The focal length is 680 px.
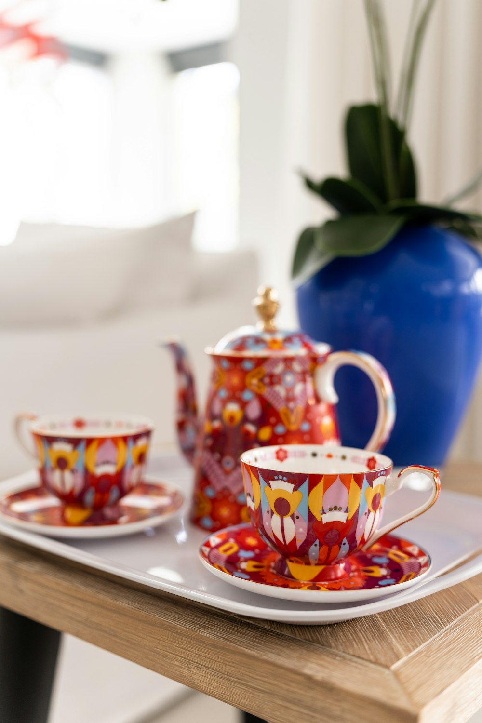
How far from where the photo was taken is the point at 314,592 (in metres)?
0.35

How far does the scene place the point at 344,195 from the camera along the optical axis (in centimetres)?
82

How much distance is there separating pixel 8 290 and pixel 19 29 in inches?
125

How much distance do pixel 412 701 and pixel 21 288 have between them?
87 centimetres

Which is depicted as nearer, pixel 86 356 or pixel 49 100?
pixel 86 356

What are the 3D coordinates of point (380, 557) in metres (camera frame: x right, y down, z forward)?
(0.09, 0.12, 0.42)

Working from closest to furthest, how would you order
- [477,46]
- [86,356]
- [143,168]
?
[86,356]
[477,46]
[143,168]

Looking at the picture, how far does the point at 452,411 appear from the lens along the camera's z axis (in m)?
0.77

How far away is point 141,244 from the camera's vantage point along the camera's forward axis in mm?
1162

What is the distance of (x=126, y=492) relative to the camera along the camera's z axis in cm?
52

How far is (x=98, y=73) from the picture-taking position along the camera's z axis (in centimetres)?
468

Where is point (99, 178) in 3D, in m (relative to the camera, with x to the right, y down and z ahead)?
(-0.97, -1.26, 4.68)

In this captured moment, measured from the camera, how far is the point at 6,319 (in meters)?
1.01

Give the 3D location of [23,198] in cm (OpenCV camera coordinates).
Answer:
(-132, -99, 414)

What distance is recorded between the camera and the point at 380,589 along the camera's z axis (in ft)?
1.19

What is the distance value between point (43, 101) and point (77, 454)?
4.12m

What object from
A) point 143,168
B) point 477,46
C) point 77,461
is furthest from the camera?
point 143,168

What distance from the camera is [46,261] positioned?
1.05 metres

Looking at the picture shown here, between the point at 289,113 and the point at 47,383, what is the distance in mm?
1061

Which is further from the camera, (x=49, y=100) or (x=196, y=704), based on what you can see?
(x=49, y=100)

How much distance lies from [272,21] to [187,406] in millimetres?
1367

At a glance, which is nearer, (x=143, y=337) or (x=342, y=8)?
(x=143, y=337)

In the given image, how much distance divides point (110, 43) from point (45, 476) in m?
4.67
